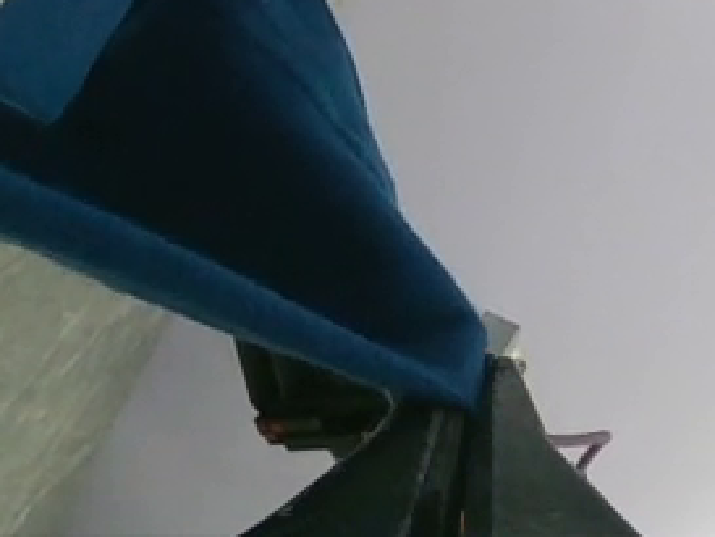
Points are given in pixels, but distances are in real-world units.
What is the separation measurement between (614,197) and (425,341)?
799mm

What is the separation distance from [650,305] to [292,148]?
0.777m

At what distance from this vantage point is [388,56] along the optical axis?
92.0cm

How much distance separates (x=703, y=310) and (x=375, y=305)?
807 mm

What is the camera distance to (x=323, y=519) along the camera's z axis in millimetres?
87

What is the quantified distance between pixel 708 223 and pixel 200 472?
0.491 metres

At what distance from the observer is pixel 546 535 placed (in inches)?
3.19

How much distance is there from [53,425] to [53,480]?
81 mm

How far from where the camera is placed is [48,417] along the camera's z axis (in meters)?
0.685

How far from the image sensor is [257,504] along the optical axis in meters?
0.872

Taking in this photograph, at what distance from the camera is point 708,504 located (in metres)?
0.872

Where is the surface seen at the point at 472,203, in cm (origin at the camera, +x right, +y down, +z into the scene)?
(10.3, -5.8, 90.2)

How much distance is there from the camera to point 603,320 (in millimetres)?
888

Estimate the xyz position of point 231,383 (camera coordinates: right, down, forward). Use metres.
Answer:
(-0.101, 0.095, 0.878)

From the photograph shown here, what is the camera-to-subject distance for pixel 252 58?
0.564 feet

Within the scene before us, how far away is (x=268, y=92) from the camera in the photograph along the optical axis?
169mm

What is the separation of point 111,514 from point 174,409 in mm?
98

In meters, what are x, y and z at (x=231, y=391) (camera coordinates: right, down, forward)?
(-0.101, 0.102, 0.877)
